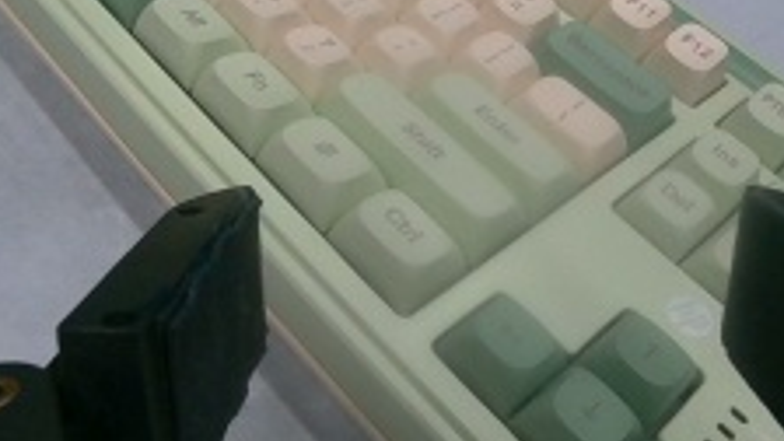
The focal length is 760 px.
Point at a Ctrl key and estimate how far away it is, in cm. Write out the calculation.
Pixel: (390, 239)
Edges: (362, 208), (440, 293)
Apparent size = sqrt((440 - 362)**2 + (293 - 208)**2) = 115 px
Actual size ~ 2.2 cm
Depth = focal length * actual size / apparent size = 760 * 2.2 / 115 = 14.5 cm
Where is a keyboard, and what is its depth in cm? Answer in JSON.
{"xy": [341, 33], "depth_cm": 18.3}
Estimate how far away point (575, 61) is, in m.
0.189
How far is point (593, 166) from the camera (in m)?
0.173
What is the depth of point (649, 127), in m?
0.184
